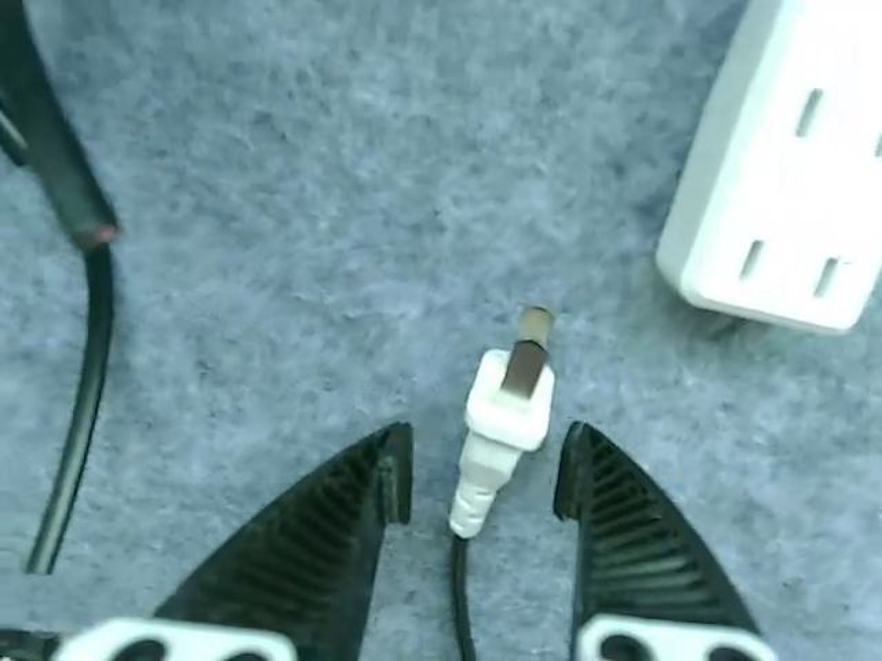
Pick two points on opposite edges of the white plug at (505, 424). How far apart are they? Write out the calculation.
Real span ≈ 1.5 cm
Opposite edges: (464, 418), (547, 430)
Span in pixels = √((547 - 464)² + (430 - 418)²) = 84 px
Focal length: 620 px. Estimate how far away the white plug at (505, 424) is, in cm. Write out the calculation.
Depth = focal length · real span / span in pixels = 620 · 1.5 / 84 = 11.1 cm
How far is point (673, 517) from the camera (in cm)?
9.9
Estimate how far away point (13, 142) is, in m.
0.116
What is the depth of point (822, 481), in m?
0.125
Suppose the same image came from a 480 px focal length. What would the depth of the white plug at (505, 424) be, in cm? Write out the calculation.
Depth = focal length · real span / span in pixels = 480 · 1.5 / 84 = 8.6 cm
